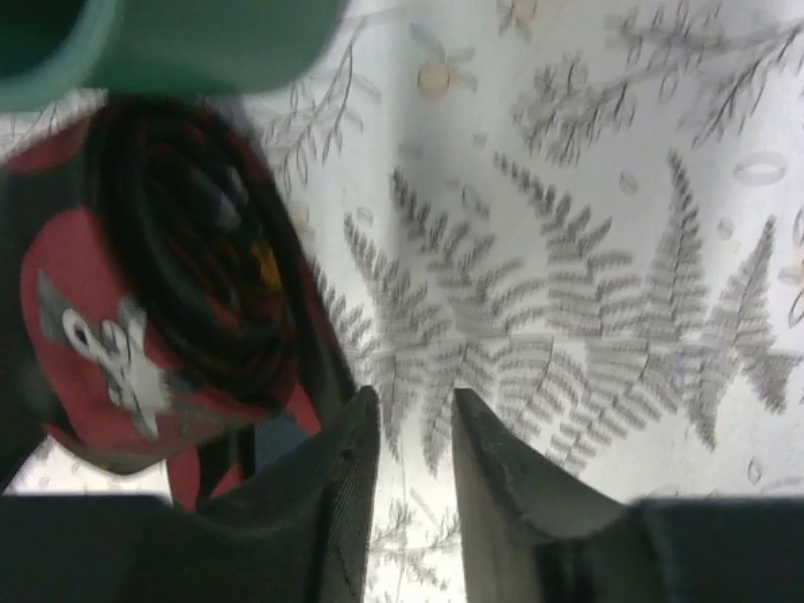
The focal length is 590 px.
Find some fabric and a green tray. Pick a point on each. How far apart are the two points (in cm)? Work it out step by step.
Fabric: at (130, 270), depth ~ 12.6 cm
Green tray: at (3, 53), depth ~ 10.2 cm
Gap across the image ~ 3.7 cm
Depth gap = 12.6 - 10.2 = 2.4 cm
Straight-line distance = sqrt(gap across the image**2 + depth gap**2) = sqrt(3.7**2 + 2.4**2) = 4.4 cm
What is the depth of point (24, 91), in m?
0.09
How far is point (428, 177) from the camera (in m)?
0.16
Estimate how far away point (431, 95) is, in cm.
15.4
